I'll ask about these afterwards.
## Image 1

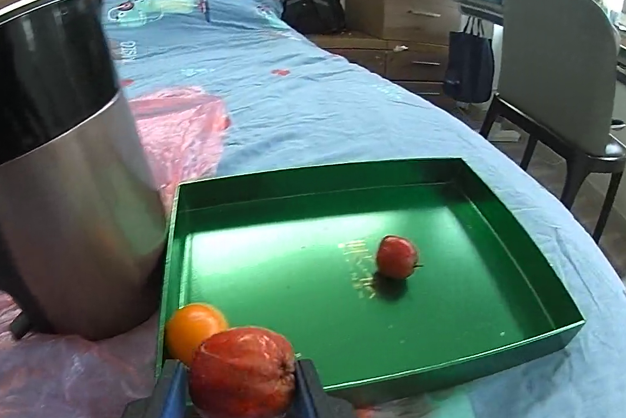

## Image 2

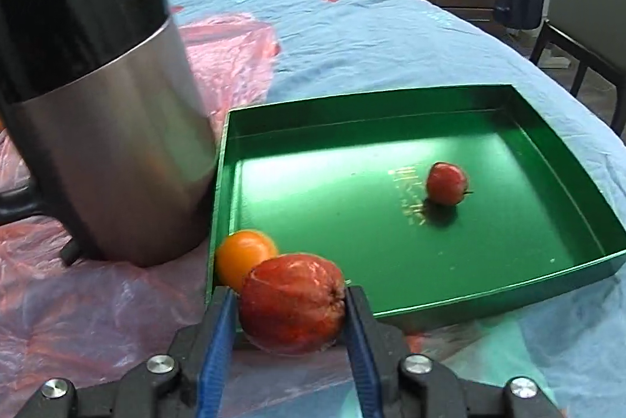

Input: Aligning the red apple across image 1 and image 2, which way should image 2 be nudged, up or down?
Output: down
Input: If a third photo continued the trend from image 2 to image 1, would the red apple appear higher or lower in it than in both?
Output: lower
